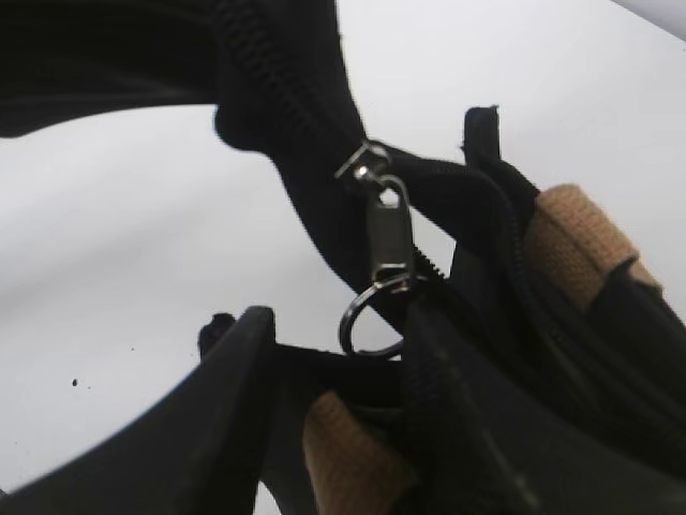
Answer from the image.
Operator: Can you tell how far the bag at (553,439) is from the camera in centimetres? Round it.
Robot: 7
Operator: What's the lateral misalignment of the bag at (553,439) relative to the jaws in centimetres? Round it.
Robot: right by 3
